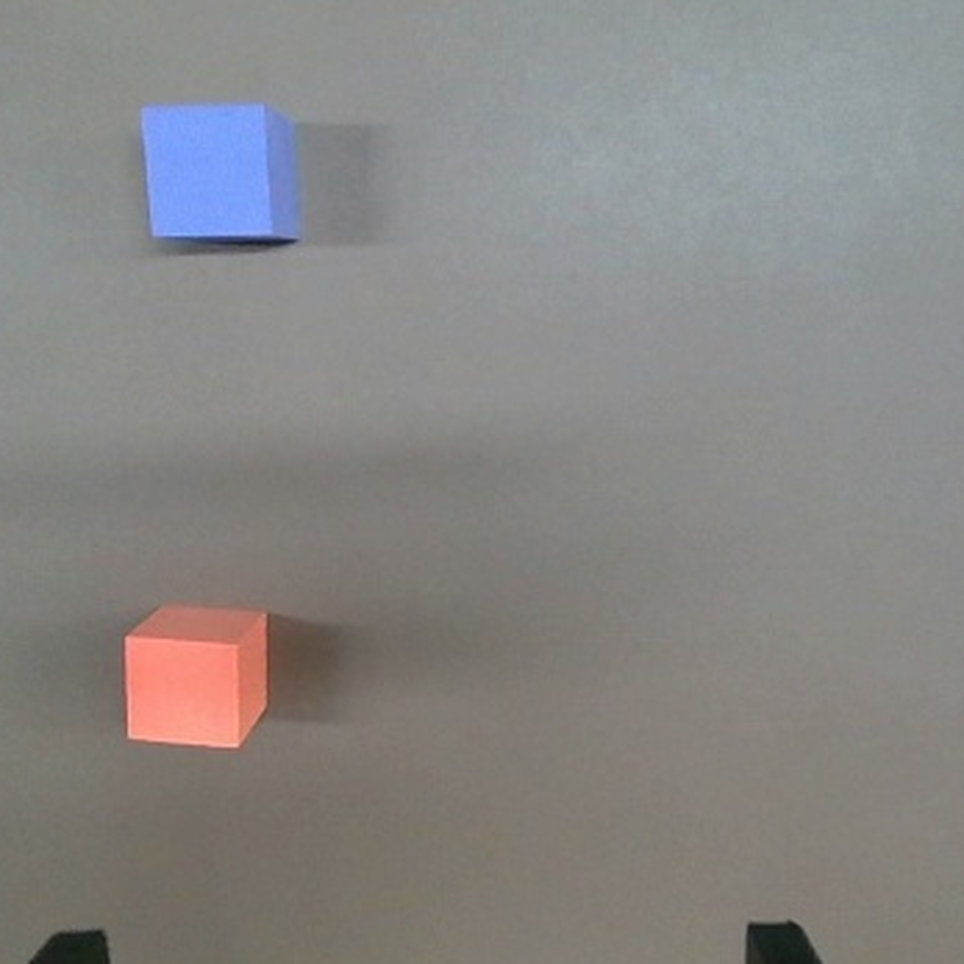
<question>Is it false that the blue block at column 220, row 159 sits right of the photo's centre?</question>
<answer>yes</answer>
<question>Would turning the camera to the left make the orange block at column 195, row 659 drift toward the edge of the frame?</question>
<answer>no</answer>
